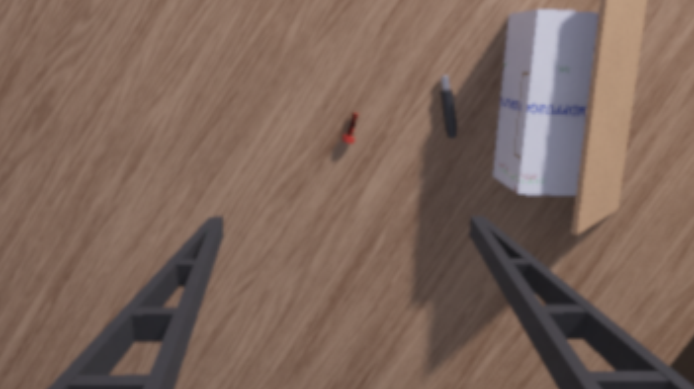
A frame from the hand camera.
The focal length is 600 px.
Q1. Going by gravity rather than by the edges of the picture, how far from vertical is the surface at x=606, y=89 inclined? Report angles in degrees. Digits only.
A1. 43

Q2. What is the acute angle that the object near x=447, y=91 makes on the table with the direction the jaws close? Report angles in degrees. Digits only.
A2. 80

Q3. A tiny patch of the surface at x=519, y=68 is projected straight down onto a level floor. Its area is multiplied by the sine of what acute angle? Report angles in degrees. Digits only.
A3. 0

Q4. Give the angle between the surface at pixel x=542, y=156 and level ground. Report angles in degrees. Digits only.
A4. 0

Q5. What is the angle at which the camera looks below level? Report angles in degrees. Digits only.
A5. 75

